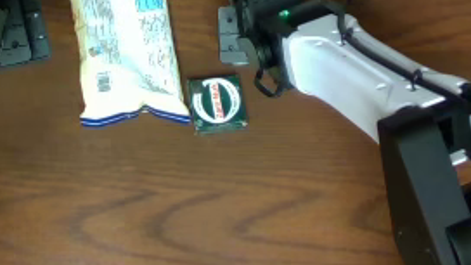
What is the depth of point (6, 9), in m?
0.712
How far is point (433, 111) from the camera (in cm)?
51.9
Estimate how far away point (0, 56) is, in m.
0.711
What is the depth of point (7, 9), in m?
0.712
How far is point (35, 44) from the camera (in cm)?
73.6
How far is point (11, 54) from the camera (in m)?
0.712
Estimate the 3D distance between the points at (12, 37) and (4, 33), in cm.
0.8
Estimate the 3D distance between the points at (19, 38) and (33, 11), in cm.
4.1
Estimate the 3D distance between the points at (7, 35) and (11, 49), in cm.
1.3
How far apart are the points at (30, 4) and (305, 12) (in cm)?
25.2
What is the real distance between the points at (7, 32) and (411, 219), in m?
0.378
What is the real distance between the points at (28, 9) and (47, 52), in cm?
4.5
